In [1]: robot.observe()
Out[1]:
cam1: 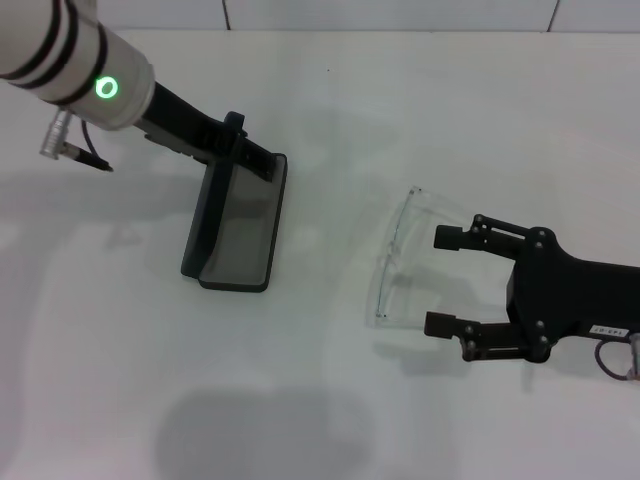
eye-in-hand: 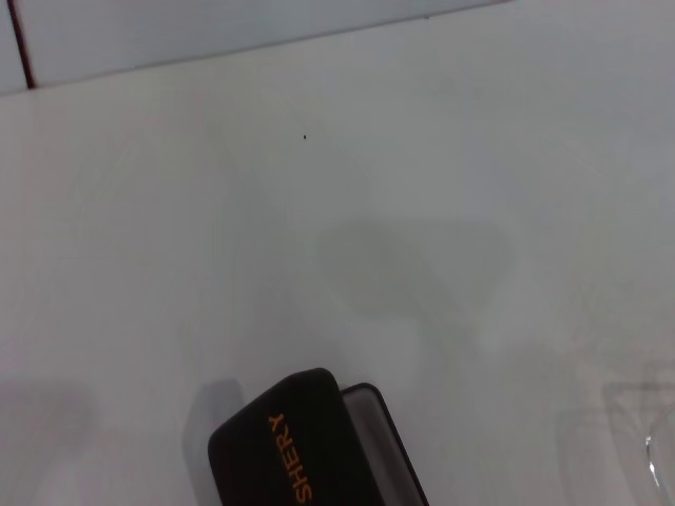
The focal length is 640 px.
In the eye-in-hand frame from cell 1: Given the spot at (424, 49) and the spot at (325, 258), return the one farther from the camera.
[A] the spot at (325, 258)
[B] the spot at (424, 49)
B
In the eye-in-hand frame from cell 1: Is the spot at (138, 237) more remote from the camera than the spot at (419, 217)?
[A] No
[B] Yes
A
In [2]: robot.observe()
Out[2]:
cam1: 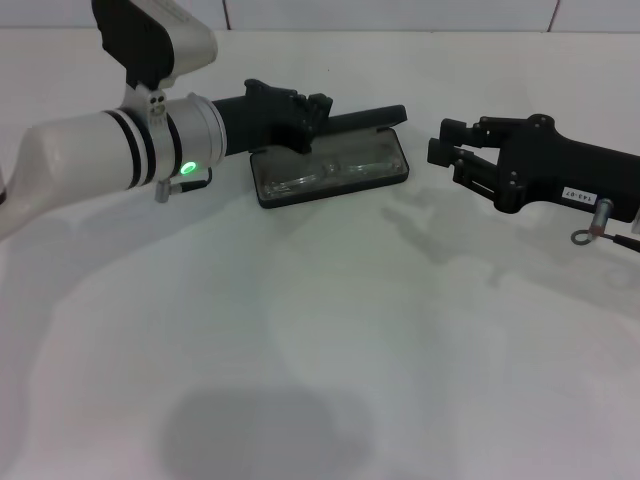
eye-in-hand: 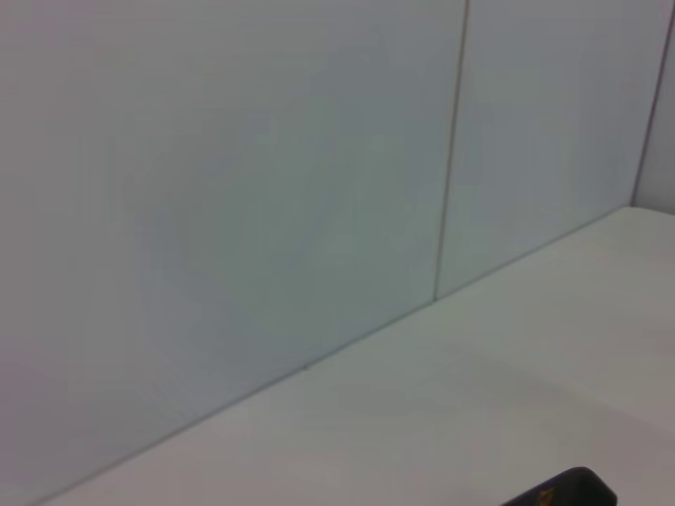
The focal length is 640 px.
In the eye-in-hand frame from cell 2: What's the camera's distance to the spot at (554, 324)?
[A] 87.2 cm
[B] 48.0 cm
B
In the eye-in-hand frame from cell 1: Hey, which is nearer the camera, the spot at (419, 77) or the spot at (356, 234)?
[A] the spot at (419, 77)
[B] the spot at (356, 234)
B
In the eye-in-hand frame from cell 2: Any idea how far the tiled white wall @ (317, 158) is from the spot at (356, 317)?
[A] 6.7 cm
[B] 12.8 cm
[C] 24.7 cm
B
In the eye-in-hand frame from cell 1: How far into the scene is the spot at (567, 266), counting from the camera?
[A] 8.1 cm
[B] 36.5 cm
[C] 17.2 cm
B
